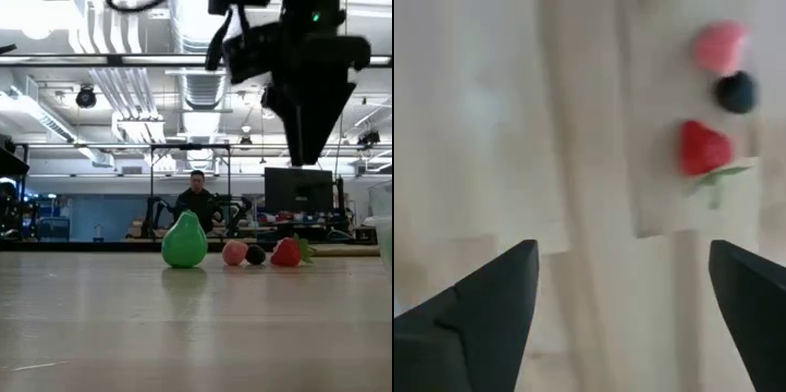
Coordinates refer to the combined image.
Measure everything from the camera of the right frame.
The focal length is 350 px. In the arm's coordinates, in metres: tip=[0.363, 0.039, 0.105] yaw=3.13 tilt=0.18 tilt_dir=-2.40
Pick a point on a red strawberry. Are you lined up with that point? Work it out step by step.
Red strawberry: pixel (703, 147)
Spot straight below the gripper: (592, 179)
Error right in the picture ≈ 0.066 m
Error up in the picture ≈ 0.023 m
Picture right, in the arm's axes = (cos(yaw), sin(yaw)) = (cos(3.13), sin(3.13)) = (-1.000, 0.012)
Picture up, in the arm's axes = (-sin(yaw), cos(yaw)) = (-0.012, -1.000)
Move = error right * picture right + error up * picture up = 0.066 * (-1.000, 0.012) + 0.023 * (-0.012, -1.000) = (-0.066, -0.022) m
New position = tip + move = (0.363, 0.039) + (-0.066, -0.022) = (0.297, 0.017) m
Length of the move = sqrt((-0.066)^2 + (-0.022)^2) = 0.070 m
Lined up (within 0.02 m)? 0.070 >= 0.02, so no
